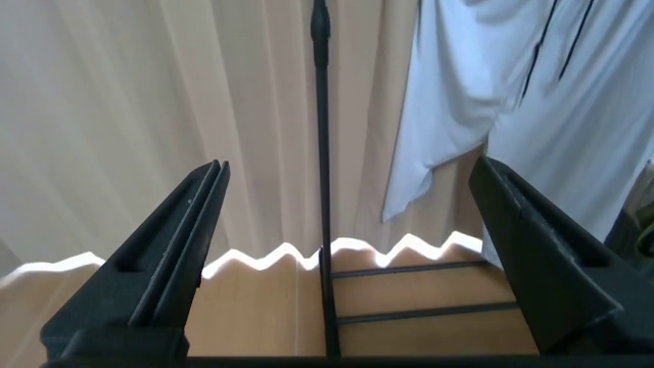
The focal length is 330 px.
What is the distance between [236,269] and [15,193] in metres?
0.705

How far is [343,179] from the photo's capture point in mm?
1073

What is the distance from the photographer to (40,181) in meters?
0.971

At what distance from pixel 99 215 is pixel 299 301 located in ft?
2.310

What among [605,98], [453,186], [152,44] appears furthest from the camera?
[453,186]

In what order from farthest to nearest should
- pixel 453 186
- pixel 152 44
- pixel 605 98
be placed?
pixel 453 186
pixel 152 44
pixel 605 98

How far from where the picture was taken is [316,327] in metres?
1.023

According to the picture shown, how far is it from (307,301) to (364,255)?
0.270 metres

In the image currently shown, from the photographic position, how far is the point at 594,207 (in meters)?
0.674

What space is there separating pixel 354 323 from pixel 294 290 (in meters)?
0.227

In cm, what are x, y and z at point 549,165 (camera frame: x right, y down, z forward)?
(46.7, -3.7, 70.4)

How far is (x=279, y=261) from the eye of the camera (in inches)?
48.13

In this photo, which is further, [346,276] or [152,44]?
[346,276]

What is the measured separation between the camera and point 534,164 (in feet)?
2.345

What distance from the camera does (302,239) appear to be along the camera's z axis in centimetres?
117.0

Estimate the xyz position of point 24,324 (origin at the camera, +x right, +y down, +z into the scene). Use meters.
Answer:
(-1.002, 0.468, 1.093)

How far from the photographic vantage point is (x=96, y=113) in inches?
33.30

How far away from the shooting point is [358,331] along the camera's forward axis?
3.304 feet

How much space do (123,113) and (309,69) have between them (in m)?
0.487

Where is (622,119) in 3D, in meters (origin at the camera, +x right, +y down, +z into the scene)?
(0.502, -0.108, 0.571)

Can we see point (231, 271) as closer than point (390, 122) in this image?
No

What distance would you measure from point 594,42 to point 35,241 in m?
1.624

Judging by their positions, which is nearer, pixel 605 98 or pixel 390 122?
pixel 605 98
